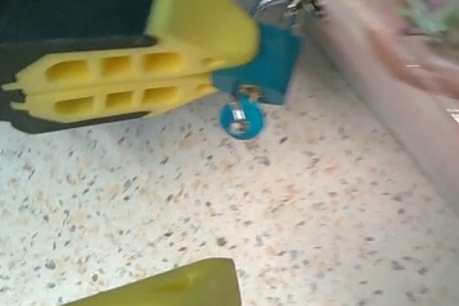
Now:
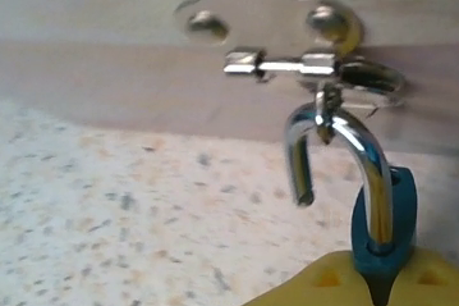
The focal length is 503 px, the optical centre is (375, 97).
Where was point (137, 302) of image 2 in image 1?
[285, 138]
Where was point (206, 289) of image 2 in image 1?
[333, 136]
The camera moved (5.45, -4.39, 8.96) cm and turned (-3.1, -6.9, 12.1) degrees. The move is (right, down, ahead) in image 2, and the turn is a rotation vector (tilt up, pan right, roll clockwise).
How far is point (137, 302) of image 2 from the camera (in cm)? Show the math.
Match in image 1: (285, 138)
Lens distortion: small
Without the rotation = (285, 138) rotated by (3.1, 6.9, -12.1) degrees = (354, 122)
Parallax in x = 354 - 137 = 217 px
Pixels from centre = 354 - 375 = -21 px
Depth = (focal length × move right - pixels from centre × move ahead) / parallax = (503 × 5.45 - (-21) × 8.96) / 217 = (2741.35 - (-188.16)) / 217 = 2929.51 / 217 = 13.5 cm
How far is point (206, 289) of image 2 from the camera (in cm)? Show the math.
Match in image 1: (333, 136)
Lens distortion: small
Without the rotation = (333, 136) rotated by (3.1, 6.9, -12.1) degrees = (399, 110)
Parallax in x = 399 - 206 = 193 px
Pixels from centre = 399 - 375 = 24 px
Depth = (focal length × move right - pixels from centre × move ahead) / parallax = (503 × 5.45 - 24 × 8.96) / 193 = (2741.35 - 215.04) / 193 = 2526.31 / 193 = 13.1 cm
